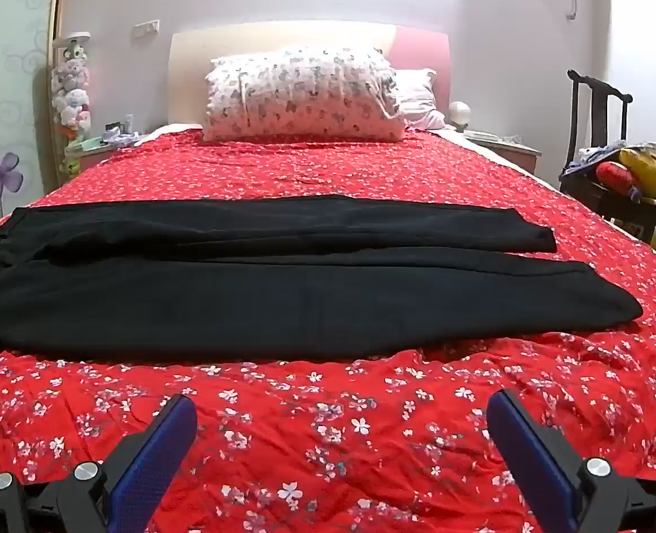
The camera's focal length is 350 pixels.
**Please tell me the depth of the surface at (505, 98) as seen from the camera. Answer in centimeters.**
Approximately 168.5 cm.

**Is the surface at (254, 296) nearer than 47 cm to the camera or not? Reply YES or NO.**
YES.

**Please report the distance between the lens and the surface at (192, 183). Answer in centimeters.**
Its depth is about 68.4 cm.

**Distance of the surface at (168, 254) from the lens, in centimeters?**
The camera is 35.6 cm from the surface at (168, 254).

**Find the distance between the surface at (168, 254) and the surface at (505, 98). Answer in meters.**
I'd say 2.036 m.

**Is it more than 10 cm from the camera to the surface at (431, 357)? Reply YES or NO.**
YES.

